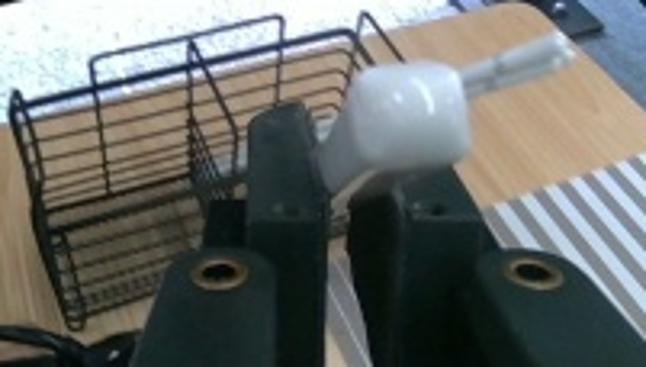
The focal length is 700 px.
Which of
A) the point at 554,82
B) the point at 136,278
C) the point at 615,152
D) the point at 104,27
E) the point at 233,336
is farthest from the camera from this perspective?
the point at 104,27

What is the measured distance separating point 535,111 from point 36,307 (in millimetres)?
403

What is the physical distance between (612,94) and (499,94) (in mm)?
97

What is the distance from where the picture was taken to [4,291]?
0.43 m

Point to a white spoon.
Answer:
[403, 123]

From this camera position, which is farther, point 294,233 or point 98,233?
point 98,233

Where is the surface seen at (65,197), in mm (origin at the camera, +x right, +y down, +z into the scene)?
(-177, 10, 472)

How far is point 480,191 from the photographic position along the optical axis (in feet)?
1.71

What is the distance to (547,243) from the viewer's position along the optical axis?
1.633ft

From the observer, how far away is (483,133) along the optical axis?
555mm

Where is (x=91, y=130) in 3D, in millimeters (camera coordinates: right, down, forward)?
(-173, -39, 508)

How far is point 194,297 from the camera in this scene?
6.8 cm

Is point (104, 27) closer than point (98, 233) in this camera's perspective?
No

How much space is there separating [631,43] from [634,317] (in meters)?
1.33

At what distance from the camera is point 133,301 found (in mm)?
435

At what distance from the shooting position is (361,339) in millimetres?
437

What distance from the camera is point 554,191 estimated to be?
52.7 cm

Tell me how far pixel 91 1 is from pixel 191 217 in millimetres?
1227
